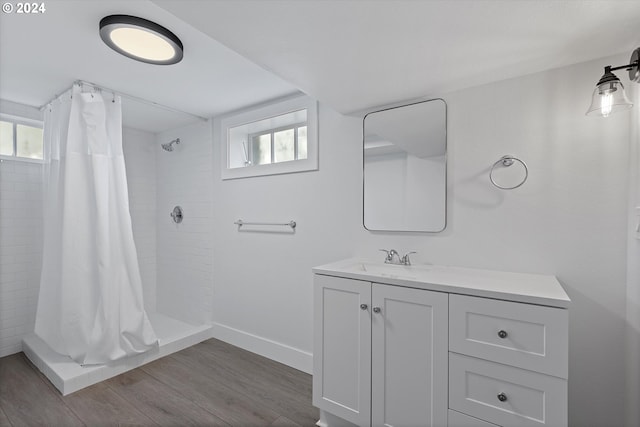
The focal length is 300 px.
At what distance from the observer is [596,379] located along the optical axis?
1.46 metres

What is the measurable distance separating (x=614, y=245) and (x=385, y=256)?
3.78 ft

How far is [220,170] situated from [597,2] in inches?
113

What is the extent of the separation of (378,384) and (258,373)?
3.94 feet

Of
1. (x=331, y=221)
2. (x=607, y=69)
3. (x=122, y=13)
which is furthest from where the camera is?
(x=331, y=221)

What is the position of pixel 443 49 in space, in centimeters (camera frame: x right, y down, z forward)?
(56, -75, 138)

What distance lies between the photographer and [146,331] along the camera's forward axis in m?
2.54

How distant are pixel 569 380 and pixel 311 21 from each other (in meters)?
2.06

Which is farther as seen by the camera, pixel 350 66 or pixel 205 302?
pixel 205 302

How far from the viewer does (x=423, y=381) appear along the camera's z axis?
1435 mm

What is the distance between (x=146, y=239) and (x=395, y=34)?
11.7 ft

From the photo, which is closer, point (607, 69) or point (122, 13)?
point (607, 69)

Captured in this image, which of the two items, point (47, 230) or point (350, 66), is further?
point (47, 230)

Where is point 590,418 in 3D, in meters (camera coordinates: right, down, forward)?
(1.31, 0.99, 1.46)

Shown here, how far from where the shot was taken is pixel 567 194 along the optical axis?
60.3 inches

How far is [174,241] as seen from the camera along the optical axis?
351 cm

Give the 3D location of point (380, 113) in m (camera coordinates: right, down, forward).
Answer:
(0.42, -0.69, 2.09)

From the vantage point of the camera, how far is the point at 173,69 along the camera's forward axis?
2105 mm

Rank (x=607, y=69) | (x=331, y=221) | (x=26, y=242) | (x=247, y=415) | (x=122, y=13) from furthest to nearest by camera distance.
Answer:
(x=26, y=242) → (x=331, y=221) → (x=247, y=415) → (x=122, y=13) → (x=607, y=69)

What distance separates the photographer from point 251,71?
7.00 feet

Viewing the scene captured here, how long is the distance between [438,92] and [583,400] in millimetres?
1788

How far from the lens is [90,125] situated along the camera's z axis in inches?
91.8

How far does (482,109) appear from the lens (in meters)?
1.75
